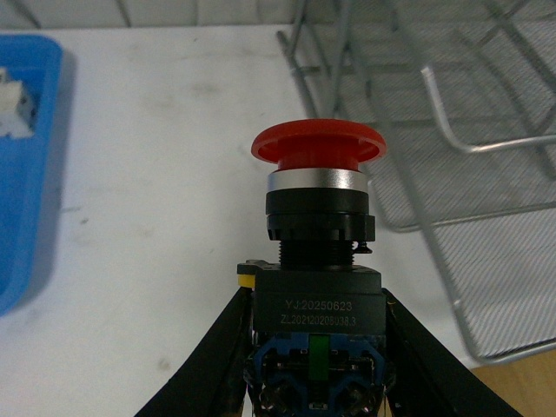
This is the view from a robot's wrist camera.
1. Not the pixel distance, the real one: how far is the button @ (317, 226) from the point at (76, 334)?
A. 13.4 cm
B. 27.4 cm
B. 27.4 cm
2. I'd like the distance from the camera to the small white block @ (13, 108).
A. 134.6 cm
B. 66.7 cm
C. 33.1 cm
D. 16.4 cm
C. 33.1 cm
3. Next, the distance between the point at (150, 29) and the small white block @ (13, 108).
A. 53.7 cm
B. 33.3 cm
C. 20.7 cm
C. 20.7 cm
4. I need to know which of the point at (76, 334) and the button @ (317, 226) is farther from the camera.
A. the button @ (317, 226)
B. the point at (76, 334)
B. the point at (76, 334)
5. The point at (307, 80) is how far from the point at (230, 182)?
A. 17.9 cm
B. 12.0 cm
A. 17.9 cm
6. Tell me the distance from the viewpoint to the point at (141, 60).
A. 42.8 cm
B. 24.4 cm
A. 42.8 cm
